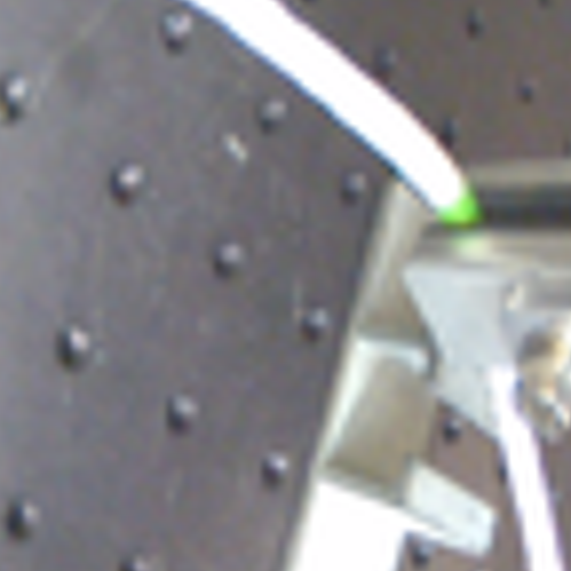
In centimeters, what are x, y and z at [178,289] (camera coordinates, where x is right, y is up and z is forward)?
(-2.0, -0.1, 15.7)

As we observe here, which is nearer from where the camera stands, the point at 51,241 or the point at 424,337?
the point at 51,241

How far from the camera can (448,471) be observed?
205 millimetres

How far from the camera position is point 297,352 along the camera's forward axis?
0.175 meters

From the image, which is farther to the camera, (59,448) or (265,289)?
(265,289)

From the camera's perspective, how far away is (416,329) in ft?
0.573

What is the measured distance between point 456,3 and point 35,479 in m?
0.131

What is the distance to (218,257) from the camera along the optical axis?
0.163 meters

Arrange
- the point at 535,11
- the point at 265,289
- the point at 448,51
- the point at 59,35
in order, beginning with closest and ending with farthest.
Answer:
the point at 59,35
the point at 265,289
the point at 448,51
the point at 535,11

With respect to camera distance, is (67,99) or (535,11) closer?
(67,99)

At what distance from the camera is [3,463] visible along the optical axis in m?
0.137

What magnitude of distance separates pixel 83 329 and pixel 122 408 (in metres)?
0.014

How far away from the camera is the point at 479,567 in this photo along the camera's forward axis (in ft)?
0.700

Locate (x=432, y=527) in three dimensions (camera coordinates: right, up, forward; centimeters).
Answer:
(3.0, -3.7, 16.6)

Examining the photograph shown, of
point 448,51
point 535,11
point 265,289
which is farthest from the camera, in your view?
point 535,11

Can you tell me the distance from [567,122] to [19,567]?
0.567 ft

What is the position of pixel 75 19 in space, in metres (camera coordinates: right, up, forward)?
(-0.037, 0.035, 0.144)

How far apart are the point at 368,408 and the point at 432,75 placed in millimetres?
63

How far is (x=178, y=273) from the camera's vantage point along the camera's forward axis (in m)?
0.157

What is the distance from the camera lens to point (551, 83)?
227 millimetres

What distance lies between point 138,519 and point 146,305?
0.030 metres

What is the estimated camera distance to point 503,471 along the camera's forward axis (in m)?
0.221

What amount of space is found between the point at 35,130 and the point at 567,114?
6.11 inches
